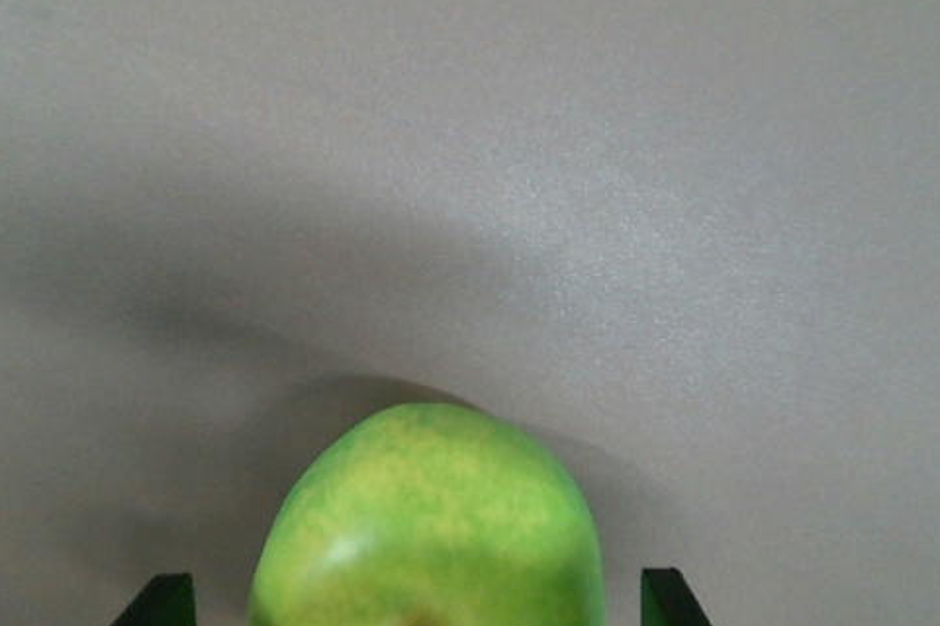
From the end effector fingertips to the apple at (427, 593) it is 2cm.
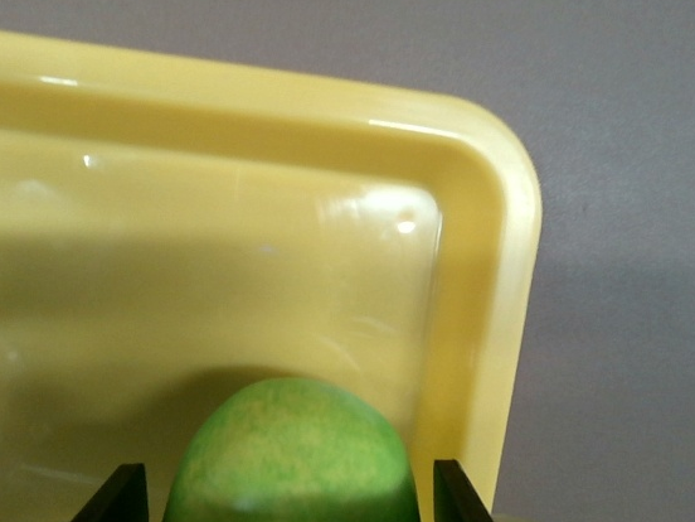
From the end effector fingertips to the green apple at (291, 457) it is 4cm.
